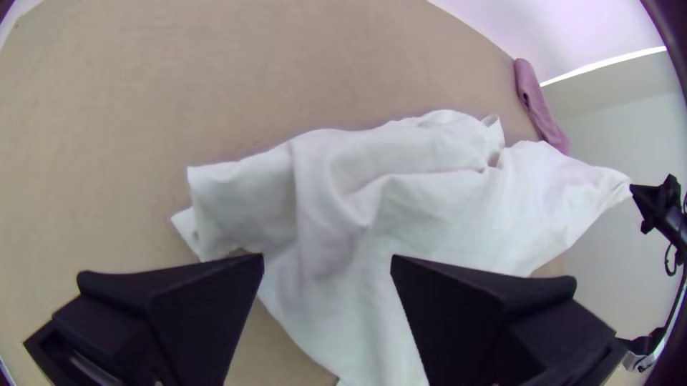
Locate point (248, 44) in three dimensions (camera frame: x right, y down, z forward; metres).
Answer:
(-0.062, -0.123, 0.163)

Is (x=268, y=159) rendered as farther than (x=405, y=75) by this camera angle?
No

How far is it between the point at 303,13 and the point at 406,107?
0.446 ft

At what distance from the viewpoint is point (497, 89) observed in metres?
0.318

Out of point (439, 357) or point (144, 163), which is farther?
point (144, 163)

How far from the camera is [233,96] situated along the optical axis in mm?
158

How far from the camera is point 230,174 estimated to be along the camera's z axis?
11.4 centimetres

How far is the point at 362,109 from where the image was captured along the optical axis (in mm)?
199

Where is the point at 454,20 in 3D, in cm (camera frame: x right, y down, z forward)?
(21.6, -30.0, 29.4)

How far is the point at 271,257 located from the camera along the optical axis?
0.450 feet

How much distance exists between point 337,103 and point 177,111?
0.123m

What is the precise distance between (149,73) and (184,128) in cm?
5.9

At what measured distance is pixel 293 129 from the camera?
0.571 ft

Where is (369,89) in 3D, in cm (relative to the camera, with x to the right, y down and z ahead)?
(3.9, -9.7, 20.4)

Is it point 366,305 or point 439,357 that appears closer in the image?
point 439,357

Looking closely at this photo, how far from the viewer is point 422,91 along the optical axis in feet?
0.762

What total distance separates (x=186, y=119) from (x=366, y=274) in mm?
157

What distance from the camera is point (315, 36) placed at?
0.187m

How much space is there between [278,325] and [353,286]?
0.210 ft

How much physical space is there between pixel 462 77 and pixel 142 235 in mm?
388

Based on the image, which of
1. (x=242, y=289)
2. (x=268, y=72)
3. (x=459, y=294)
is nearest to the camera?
(x=459, y=294)

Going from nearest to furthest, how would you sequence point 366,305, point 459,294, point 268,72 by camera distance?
point 459,294
point 366,305
point 268,72

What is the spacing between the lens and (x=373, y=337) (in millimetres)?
151
